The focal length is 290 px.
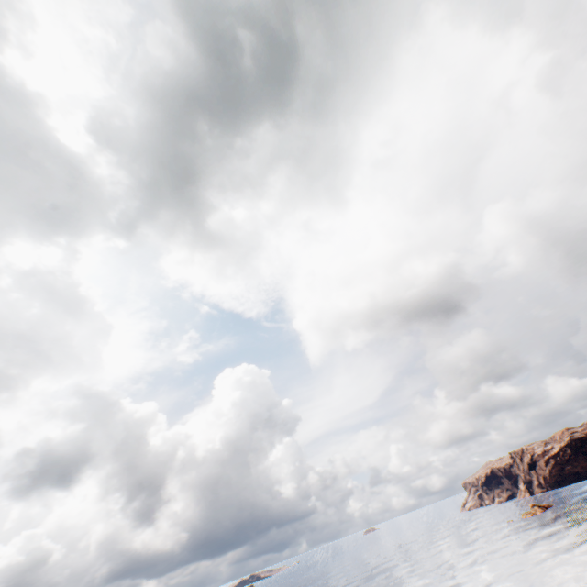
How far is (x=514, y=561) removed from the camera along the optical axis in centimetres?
4962

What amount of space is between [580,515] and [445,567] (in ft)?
99.5

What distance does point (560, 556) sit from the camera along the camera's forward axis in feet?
145

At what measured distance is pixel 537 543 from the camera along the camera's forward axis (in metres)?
54.6

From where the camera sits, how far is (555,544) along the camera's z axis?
5041 centimetres

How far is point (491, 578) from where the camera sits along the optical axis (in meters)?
46.4

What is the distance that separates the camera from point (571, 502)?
254ft

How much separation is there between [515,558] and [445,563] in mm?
20512

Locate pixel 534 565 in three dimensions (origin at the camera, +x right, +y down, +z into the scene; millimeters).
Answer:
(36760, 41522, 44812)

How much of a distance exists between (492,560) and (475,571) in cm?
508

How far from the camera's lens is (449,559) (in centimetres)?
6694

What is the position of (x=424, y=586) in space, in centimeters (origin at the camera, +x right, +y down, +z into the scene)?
(2455, 5504, 5512)

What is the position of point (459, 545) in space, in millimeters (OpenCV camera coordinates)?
(44205, 66856, 77938)

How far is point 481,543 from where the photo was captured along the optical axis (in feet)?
232

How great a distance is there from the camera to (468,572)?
5322cm

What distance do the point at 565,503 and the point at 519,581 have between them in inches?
2284
